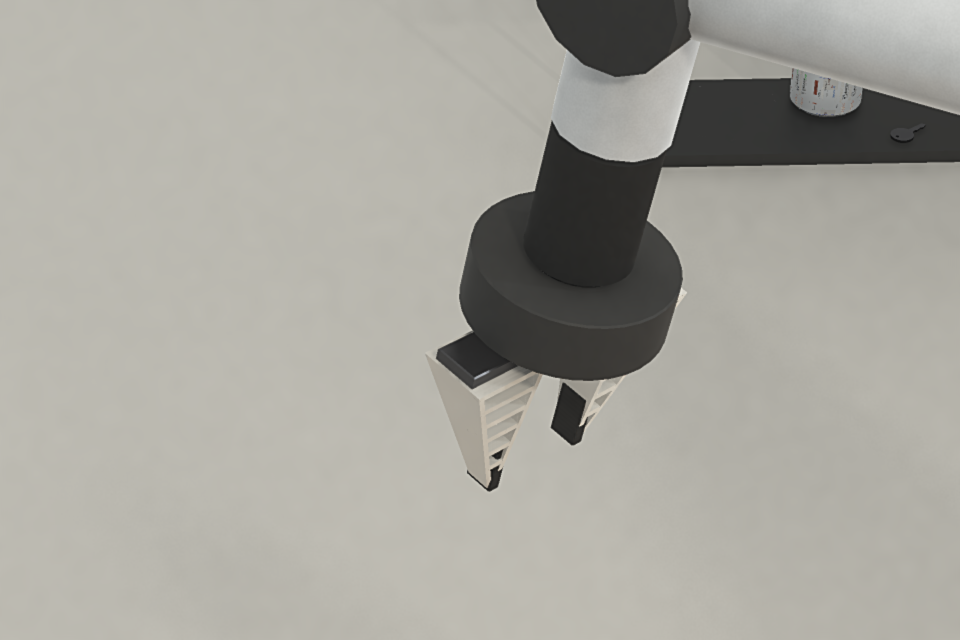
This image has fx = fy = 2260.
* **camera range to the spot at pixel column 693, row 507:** 220cm
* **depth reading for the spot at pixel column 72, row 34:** 292cm
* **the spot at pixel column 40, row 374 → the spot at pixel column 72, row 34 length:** 70cm
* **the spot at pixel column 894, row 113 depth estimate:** 273cm
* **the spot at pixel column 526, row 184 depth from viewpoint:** 264cm
